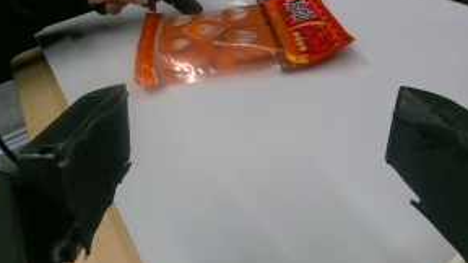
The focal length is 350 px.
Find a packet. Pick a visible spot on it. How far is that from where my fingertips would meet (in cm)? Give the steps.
Where the fingertips would meet: at (251, 111), depth ≈ 11.2 cm
Packet: at (280, 30), depth ≈ 43.5 cm
Forward = object depth − fingertip depth = 43.5 − 11.2 = 32.3 cm
Right of the fingertips ≈ 6.1 cm
Down from the fingertips ≈ -8.1 cm
Total distance = √(forward² + right² + down²) = √(32.3² + 6.1² + (-8.1)²) = 33.9 cm
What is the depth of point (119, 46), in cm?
50.0
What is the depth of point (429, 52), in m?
0.403
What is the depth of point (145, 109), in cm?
38.9
